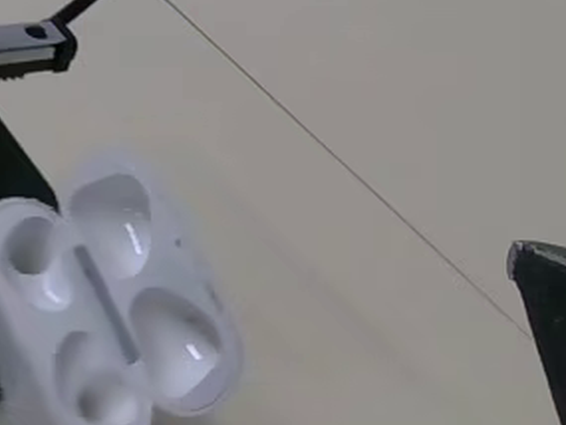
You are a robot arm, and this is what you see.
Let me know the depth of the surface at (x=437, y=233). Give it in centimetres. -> 37.6 cm.
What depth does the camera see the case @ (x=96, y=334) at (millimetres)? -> 135 mm.
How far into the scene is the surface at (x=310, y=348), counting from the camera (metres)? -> 0.319 m.
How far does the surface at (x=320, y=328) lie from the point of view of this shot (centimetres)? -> 32.7 cm.
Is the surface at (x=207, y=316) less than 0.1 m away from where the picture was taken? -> Nope.
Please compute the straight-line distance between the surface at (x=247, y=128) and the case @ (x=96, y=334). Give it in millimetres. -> 281 mm.
